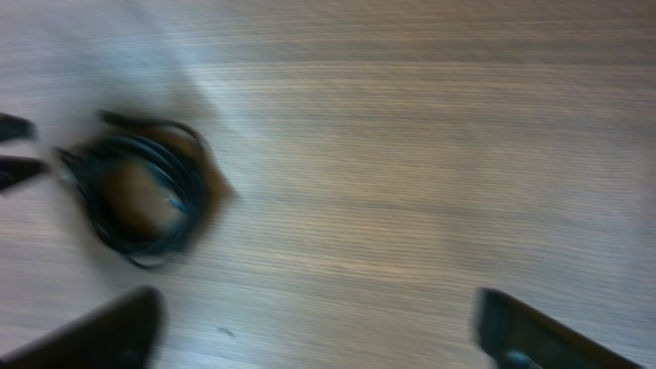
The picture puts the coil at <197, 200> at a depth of 24.5 cm.
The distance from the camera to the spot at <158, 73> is 26.0 cm.
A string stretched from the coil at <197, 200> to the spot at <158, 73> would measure 10.7 cm.
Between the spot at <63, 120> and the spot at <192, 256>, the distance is 16.4 cm.
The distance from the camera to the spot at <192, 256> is 26.6 cm.
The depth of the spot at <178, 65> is 25.6 cm.
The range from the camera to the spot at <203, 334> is 26.9 cm.
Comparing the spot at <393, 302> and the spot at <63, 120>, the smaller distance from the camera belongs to the spot at <393, 302>.
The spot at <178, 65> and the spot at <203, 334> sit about 21.6 cm from each other.
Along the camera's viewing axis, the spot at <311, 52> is 23.4 cm out.
